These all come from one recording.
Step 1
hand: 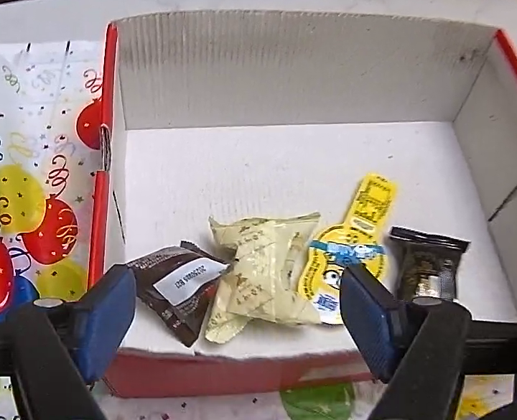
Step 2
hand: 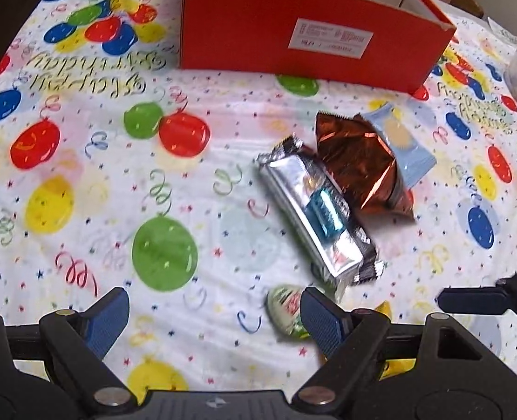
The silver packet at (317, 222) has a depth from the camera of 23.8 centimeters.
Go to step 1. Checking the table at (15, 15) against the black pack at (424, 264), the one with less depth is the black pack.
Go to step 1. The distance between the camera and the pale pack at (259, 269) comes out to 30.6 centimeters.
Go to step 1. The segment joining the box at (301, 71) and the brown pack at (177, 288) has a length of 17.8 centimeters.
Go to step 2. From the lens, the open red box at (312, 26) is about 28.7 centimeters away.
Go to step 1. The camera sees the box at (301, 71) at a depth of 37.4 centimeters.
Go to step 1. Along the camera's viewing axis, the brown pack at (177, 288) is 30.2 centimeters out.
